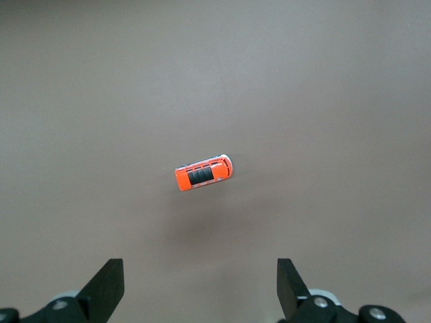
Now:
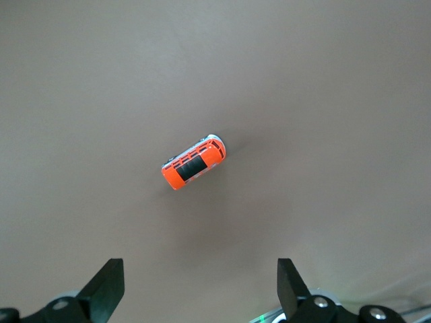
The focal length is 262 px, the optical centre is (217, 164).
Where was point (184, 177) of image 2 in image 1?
[192, 182]
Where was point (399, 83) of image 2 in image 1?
[389, 157]
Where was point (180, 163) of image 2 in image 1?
[193, 169]
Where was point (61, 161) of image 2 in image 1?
[95, 141]
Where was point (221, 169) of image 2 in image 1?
[224, 186]
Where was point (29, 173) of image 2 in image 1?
[66, 142]
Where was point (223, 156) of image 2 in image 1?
[229, 174]
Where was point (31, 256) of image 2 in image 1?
[38, 215]
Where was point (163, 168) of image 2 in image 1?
[176, 170]
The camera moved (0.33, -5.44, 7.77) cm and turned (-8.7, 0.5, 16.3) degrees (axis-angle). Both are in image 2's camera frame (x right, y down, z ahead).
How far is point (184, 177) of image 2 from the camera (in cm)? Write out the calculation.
Match in image 1: (192, 182)
Lens distortion: small
With the camera's turn undone = (192, 182) rotated by (8.7, -0.5, -16.3) degrees = (190, 149)
Shift in y = 149 - 177 = -28 px
Pixels from centre = 149 - 164 = -15 px
Depth = (focal length * move down - pixels from centre * move ahead) / shift = (262 * (-5.44) - (-15) * 7.77) / (-28) = (-1425.28 - (-116.55)) / (-28) = -1308.73 / (-28) = 46.7 cm
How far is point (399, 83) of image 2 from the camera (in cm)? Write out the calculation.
Match in image 1: (389, 157)
Lens distortion: small
With the camera's turn undone = (389, 157) rotated by (8.7, -0.5, -16.3) degrees = (376, 68)
Shift in x = 376 - 399 = -23 px
Pixels from centre = 376 - 217 = 159 px
Depth = (focal length * move right - pixels from centre * move ahead) / shift = (262 * 0.33 - 159 * 7.77) / (-23) = (86.46 - 1235.43) / (-23) = -1148.97 / (-23) = 50.0 cm
